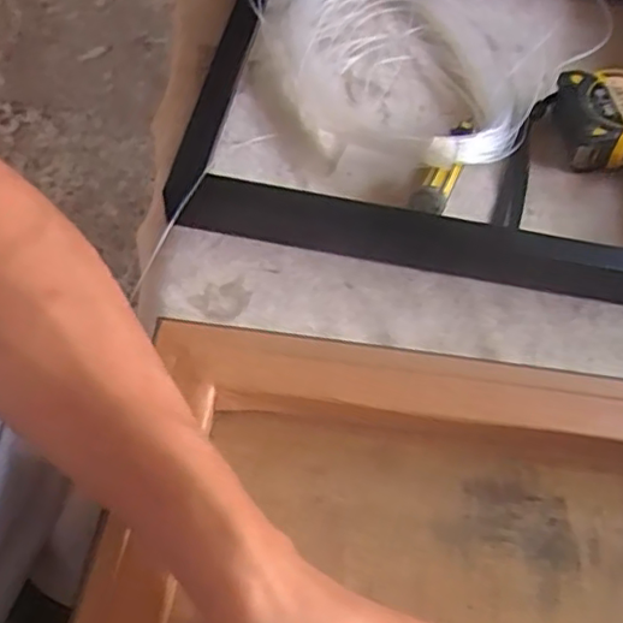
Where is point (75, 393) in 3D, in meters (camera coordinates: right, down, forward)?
(-0.087, 0.030, 0.273)

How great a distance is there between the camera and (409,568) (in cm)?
32.8

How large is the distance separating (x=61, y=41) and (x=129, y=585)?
5.751 feet

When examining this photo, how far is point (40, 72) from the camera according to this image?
1.750 metres

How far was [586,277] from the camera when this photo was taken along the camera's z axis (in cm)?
41.3

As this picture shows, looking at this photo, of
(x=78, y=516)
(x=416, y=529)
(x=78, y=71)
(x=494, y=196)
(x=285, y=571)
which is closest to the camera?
(x=285, y=571)

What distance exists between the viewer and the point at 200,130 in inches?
19.25

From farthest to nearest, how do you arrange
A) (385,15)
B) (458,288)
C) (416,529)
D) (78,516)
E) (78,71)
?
(78,71)
(385,15)
(458,288)
(78,516)
(416,529)

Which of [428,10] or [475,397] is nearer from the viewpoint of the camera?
[475,397]

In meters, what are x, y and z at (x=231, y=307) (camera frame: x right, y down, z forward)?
(-0.045, -0.002, 0.411)

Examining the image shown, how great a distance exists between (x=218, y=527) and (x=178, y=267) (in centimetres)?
20.5

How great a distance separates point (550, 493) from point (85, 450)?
215mm

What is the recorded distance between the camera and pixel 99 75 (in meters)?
1.721

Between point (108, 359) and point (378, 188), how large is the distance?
0.243 metres

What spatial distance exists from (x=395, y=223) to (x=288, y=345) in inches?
4.26

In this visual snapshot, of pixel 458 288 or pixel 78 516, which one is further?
pixel 458 288

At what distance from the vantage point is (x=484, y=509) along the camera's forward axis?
1.130ft

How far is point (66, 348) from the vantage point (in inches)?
10.84

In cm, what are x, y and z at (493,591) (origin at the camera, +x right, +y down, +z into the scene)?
(8.2, 12.5, 32.3)

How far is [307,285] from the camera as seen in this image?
0.419 meters

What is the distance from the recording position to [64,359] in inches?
10.80

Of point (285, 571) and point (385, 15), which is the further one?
point (385, 15)

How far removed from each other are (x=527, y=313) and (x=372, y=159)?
0.139 metres
